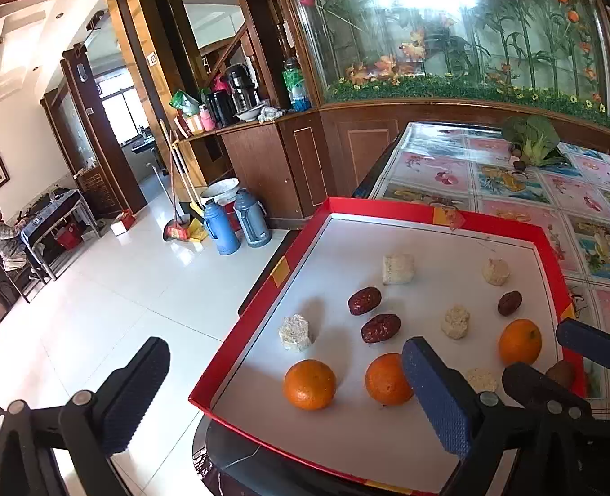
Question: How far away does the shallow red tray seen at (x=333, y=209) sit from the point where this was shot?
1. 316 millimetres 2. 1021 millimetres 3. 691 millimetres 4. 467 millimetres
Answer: 1. 316 millimetres

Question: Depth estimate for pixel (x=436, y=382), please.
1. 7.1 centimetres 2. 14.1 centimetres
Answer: 1. 7.1 centimetres

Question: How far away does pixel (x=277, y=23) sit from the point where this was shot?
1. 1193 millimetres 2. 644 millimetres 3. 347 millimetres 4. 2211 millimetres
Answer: 1. 1193 millimetres

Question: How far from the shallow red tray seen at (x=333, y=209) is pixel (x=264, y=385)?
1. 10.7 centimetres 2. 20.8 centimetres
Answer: 2. 20.8 centimetres

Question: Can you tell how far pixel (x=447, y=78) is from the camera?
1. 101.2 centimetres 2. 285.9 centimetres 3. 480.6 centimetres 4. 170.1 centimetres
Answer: 1. 101.2 centimetres

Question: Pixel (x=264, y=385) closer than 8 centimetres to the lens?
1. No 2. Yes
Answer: 1. No

